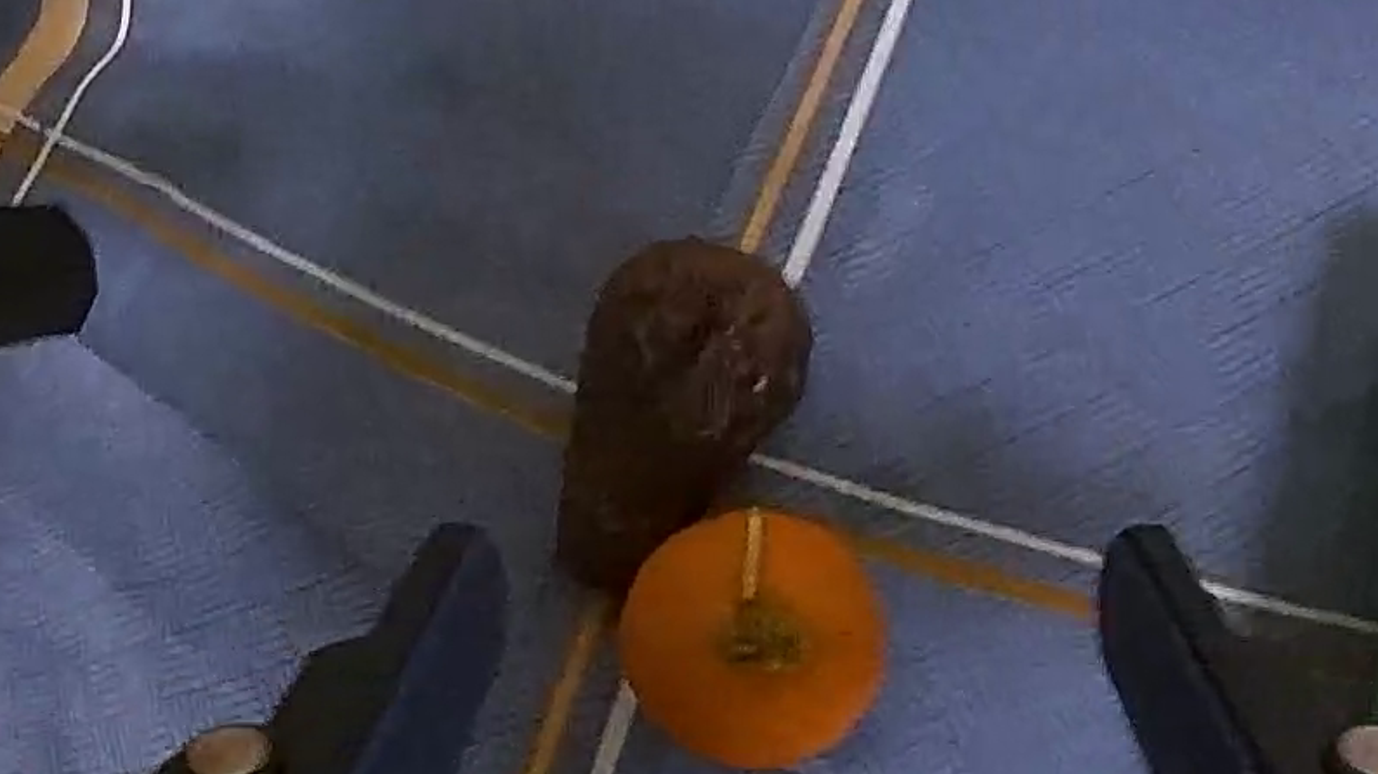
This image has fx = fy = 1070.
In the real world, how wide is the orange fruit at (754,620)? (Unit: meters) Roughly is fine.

~0.03 meters

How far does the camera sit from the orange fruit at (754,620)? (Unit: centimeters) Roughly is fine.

~12 centimeters

